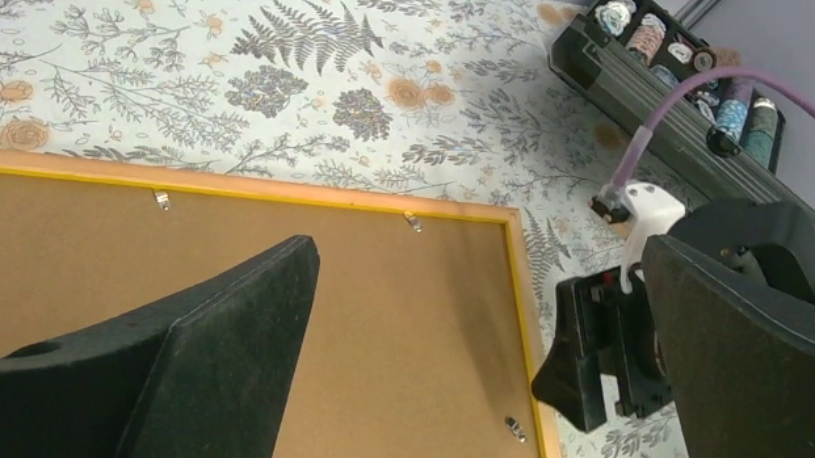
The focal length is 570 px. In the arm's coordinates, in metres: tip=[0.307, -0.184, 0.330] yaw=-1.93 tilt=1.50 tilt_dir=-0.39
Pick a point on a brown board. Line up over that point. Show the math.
Brown board: pixel (64, 249)
Going straight down, the gripper lands at: (276, 439)
Offset right in the image ≈ -0.162 m
Offset up in the image ≈ 0.102 m
Image right, in the arm's axes = (cos(yaw), sin(yaw)) = (cos(-1.93), sin(-1.93)) = (-0.352, -0.936)
Image up, in the arm's axes = (-sin(yaw), cos(yaw)) = (0.936, -0.352)
Move = offset right * image right + offset up * image up = -0.162 * (-0.352, -0.936) + 0.102 * (0.936, -0.352) = (0.152, 0.116) m
New position = tip + move = (0.307, -0.184) + (0.152, 0.116) = (0.459, -0.068) m
Distance to move = sqrt(0.152^2 + 0.116^2) = 0.191 m
Lined up before moving (within 0.02 m)? 0.191 >= 0.02, so no
